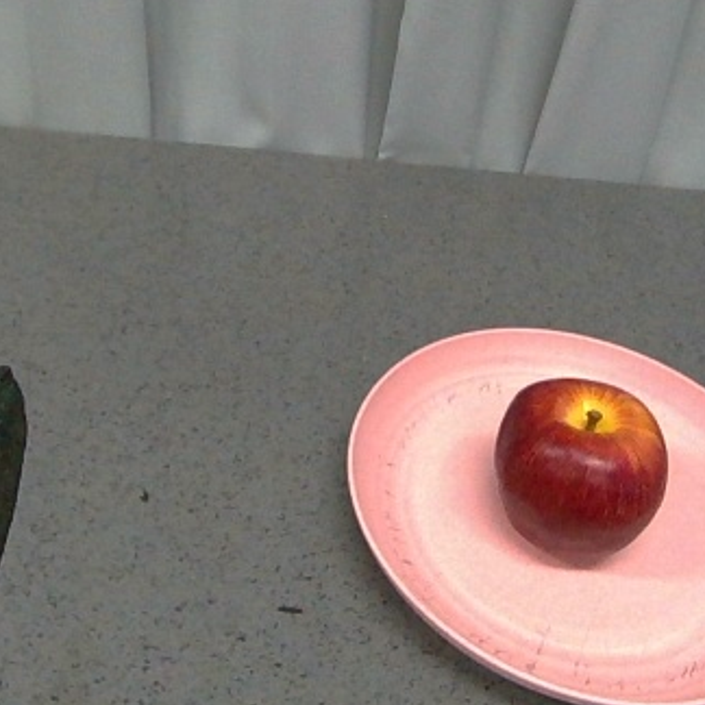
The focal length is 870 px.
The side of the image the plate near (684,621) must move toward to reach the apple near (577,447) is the left.
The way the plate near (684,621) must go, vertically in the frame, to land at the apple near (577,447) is up.
